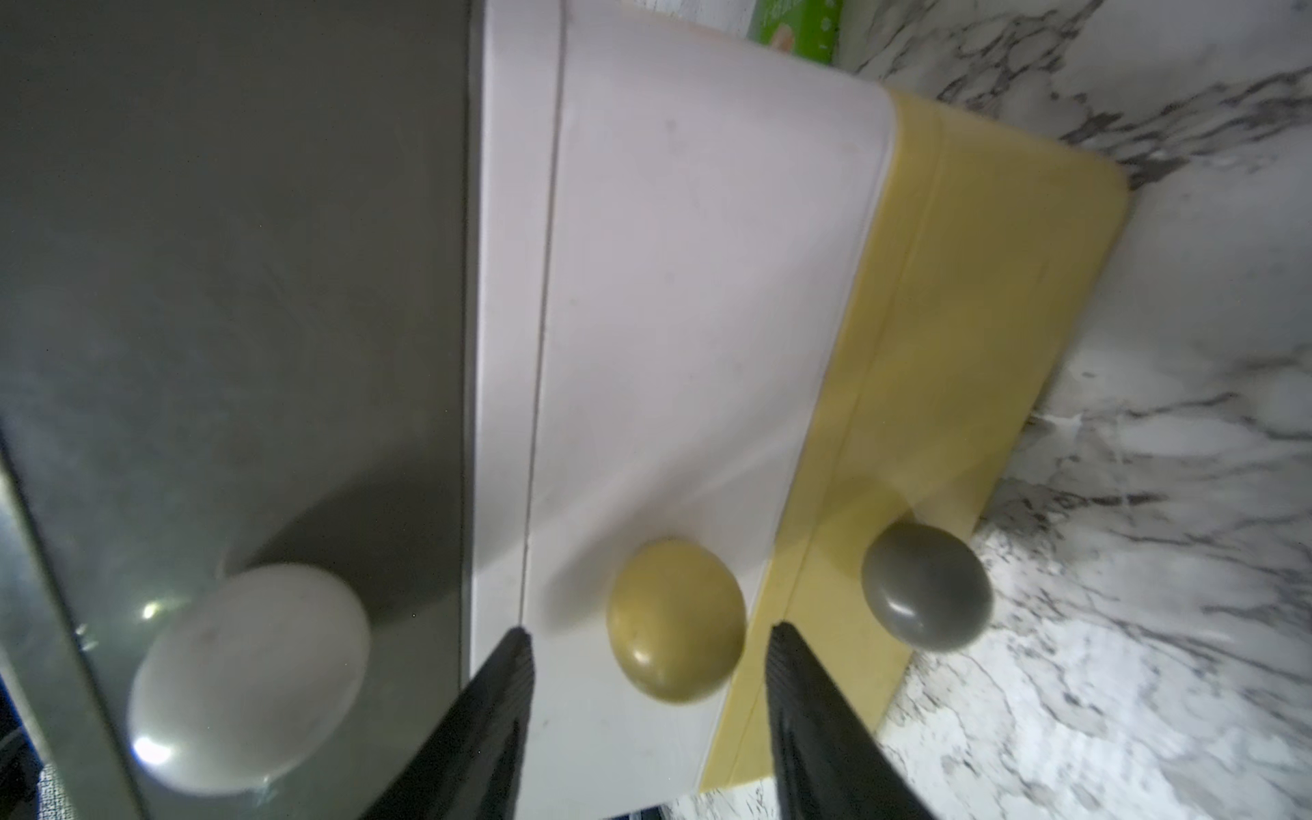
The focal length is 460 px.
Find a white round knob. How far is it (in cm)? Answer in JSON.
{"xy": [248, 678], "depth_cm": 6.3}
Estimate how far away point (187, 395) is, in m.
0.065
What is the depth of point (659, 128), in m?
0.068
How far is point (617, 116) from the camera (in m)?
0.066
